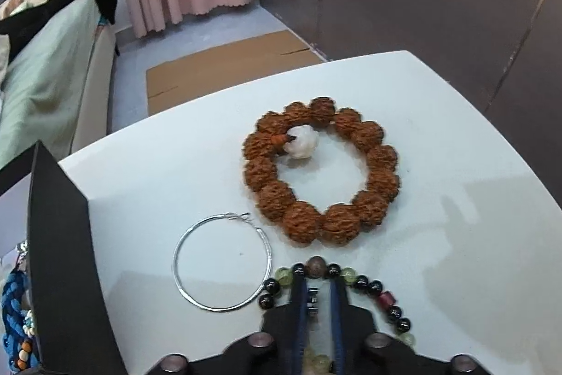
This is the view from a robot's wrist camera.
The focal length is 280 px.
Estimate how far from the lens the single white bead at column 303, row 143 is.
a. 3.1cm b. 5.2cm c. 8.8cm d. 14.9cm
d
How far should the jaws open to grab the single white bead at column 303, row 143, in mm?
18mm
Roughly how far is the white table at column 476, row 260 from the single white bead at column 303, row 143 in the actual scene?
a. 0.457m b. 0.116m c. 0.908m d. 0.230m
b
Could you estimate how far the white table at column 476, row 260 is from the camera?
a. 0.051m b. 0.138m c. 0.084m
b
